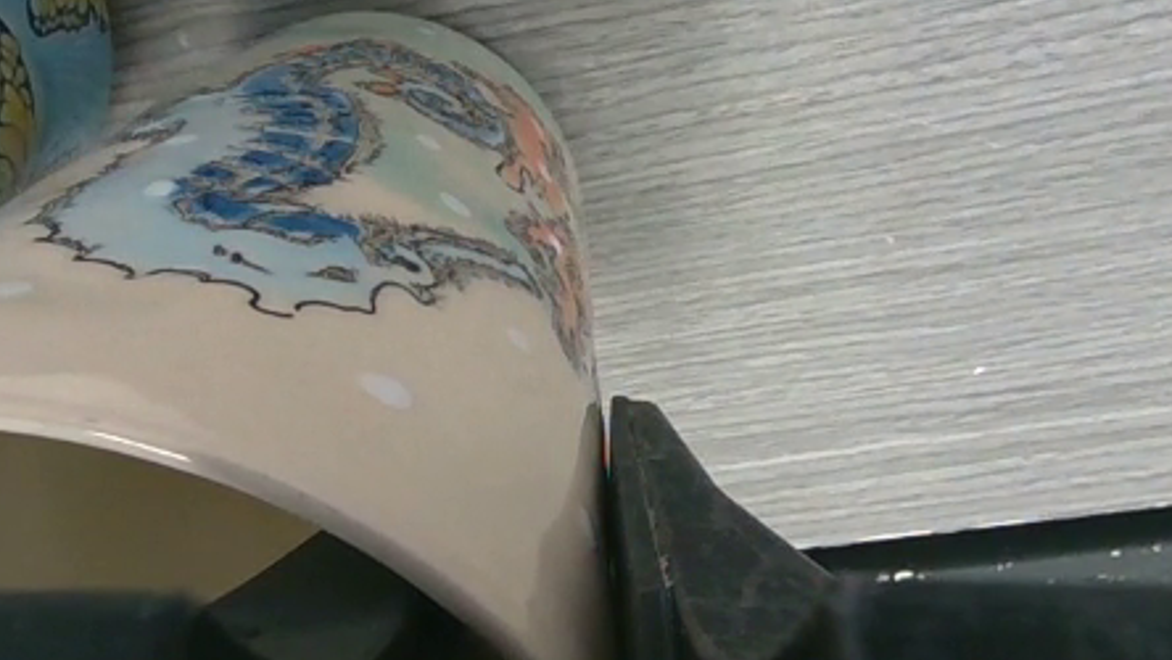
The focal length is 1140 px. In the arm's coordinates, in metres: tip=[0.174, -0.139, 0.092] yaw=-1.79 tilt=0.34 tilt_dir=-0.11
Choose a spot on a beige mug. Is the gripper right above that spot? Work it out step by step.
Beige mug: pixel (238, 349)
Where the gripper would land: (567, 175)
Offset right in the image ≈ -0.020 m
Offset up in the image ≈ 0.044 m (measured parallel to the ground, though from here the point appears below the landing spot)
Image right, in the arm's axes = (cos(yaw), sin(yaw)) = (cos(-1.79), sin(-1.79)) = (-0.217, -0.976)
Image up, in the arm's axes = (-sin(yaw), cos(yaw)) = (0.976, -0.217)
Move = offset right * image right + offset up * image up = -0.020 * (-0.217, -0.976) + 0.044 * (0.976, -0.217) = (0.047, 0.010) m
Target = tip + move = (0.174, -0.139) + (0.047, 0.010) = (0.221, -0.129) m
Length of the move = sqrt(0.047^2 + 0.010^2) = 0.048 m
Lined up (within 0.02 m)? 0.048 >= 0.02, so no
